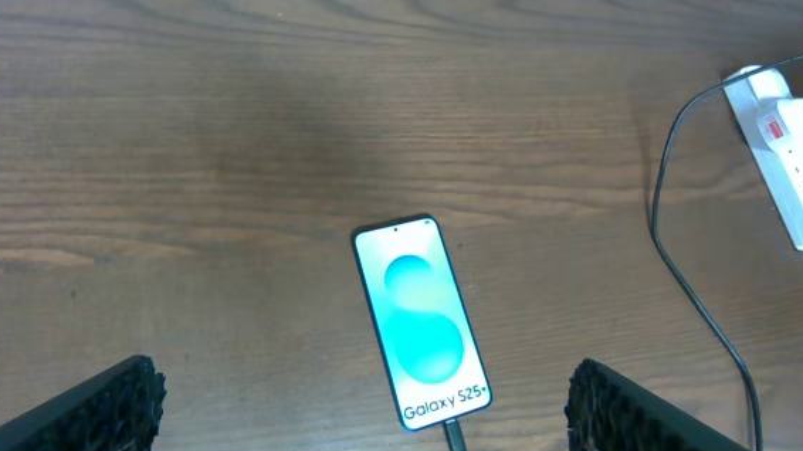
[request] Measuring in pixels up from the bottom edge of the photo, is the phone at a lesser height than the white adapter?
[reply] Yes
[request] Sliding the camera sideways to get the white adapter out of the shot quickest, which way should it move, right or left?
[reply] Left
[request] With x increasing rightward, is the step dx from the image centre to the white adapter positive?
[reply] Yes
